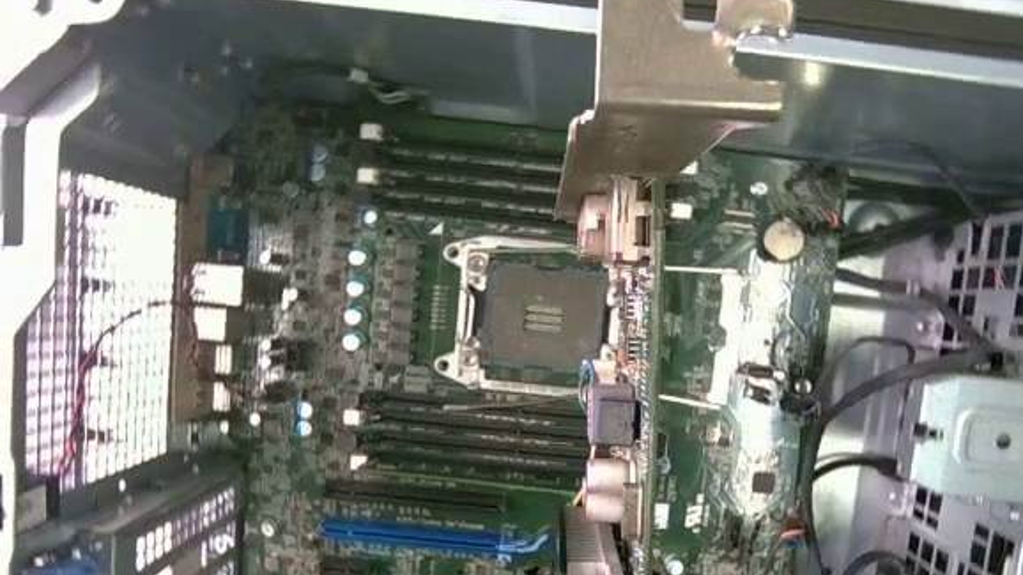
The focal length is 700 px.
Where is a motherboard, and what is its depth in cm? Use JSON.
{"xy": [430, 406], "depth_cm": 34.7}
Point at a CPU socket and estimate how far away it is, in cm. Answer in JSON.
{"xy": [528, 315], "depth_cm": 34.3}
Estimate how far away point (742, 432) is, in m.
0.354
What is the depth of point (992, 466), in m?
0.276
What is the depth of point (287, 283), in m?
0.341
